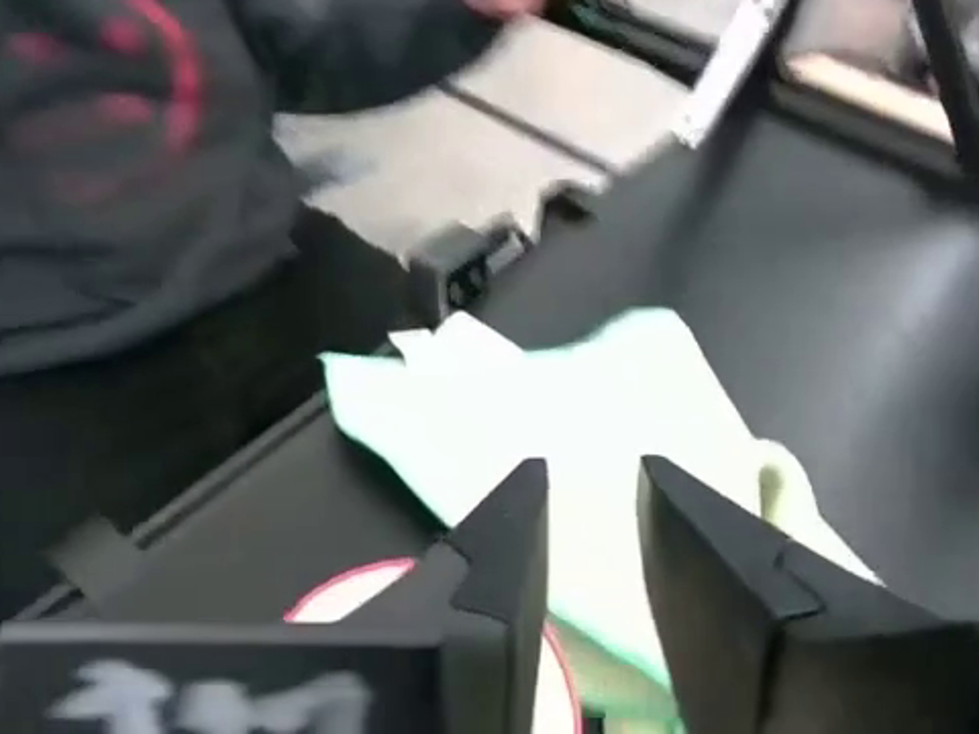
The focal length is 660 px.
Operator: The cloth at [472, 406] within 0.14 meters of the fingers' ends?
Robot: No.
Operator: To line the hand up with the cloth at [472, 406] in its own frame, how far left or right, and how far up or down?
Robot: Left by 0.038 meters; down by 0.077 meters.
